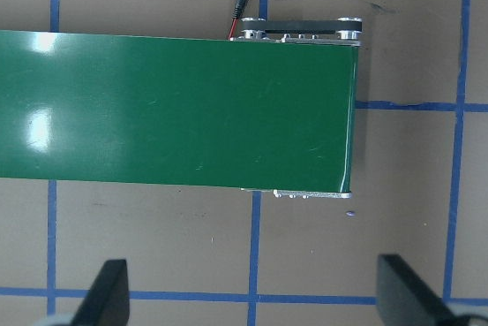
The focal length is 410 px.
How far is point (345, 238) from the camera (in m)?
0.494
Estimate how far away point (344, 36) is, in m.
0.412
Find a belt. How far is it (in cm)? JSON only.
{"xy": [142, 109], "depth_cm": 41.5}
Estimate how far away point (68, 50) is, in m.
0.412
